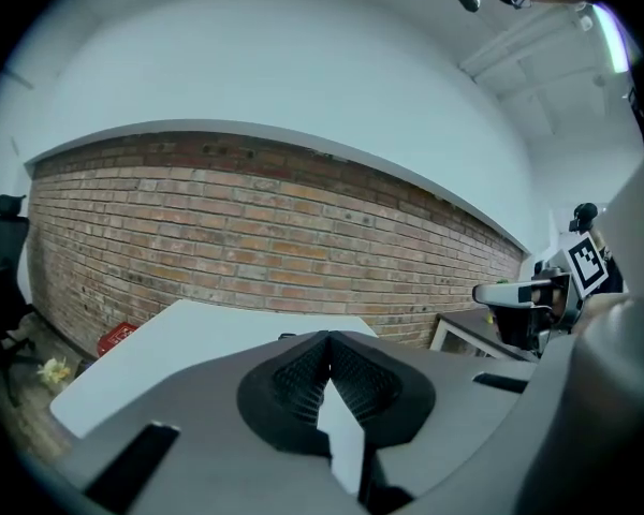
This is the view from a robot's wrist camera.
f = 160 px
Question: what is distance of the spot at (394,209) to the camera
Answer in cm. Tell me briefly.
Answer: The spot at (394,209) is at a depth of 69.3 centimetres.

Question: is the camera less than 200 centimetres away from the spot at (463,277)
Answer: Yes.

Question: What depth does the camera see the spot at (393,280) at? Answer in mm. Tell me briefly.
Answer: The distance from the camera to the spot at (393,280) is 738 millimetres.

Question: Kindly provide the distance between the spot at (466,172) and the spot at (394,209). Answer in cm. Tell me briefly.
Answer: The distance of the spot at (466,172) from the spot at (394,209) is about 48.6 centimetres.

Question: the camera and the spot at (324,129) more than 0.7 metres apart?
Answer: No.

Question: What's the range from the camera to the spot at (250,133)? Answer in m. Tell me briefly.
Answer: The estimated depth of the spot at (250,133) from the camera is 0.459 metres.

